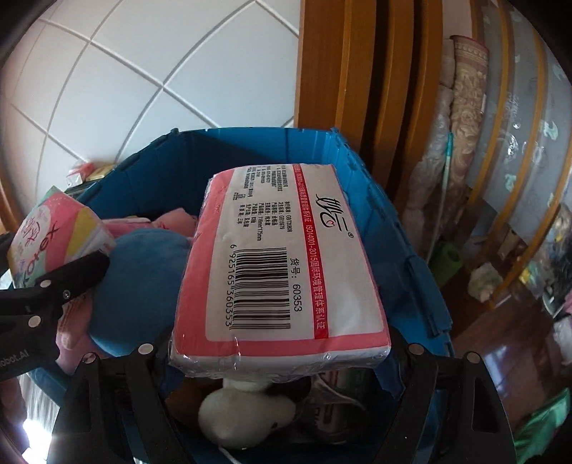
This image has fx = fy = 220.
Query: I'd like to know the width of the barcode.
Result: 2.1 cm.
Query: Measure the barcode at pixel <261, 286> to the blue crate at pixel <167, 176>, straight line.
a) 44.0 cm
b) 13.8 cm
c) 24.6 cm
Result: a
Query: Camera distance of the barcode?
a) 15.6 cm
b) 30.6 cm
c) 8.0 cm
d) 4.1 cm
Result: c
